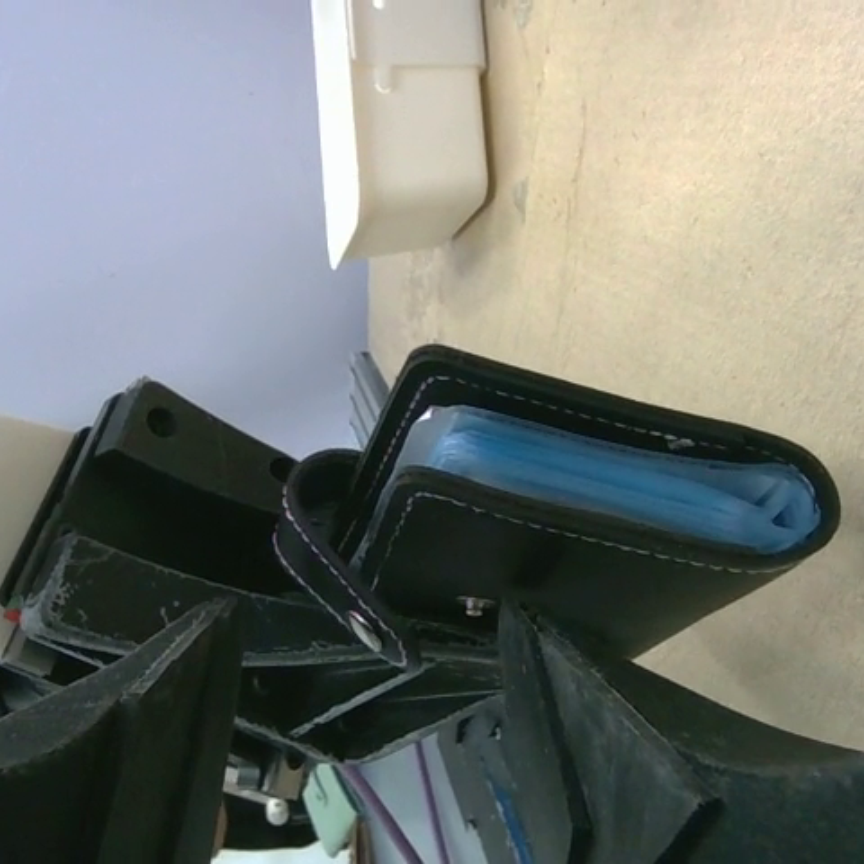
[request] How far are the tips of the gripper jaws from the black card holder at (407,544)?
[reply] 16 mm.
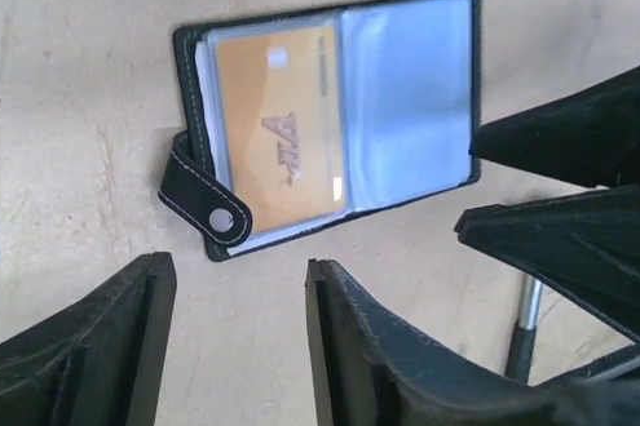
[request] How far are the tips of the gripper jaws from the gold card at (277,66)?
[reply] 111 mm.
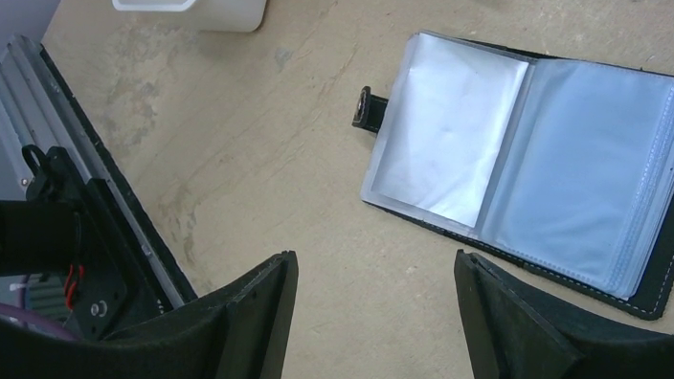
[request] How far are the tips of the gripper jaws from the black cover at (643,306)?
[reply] 121 mm.
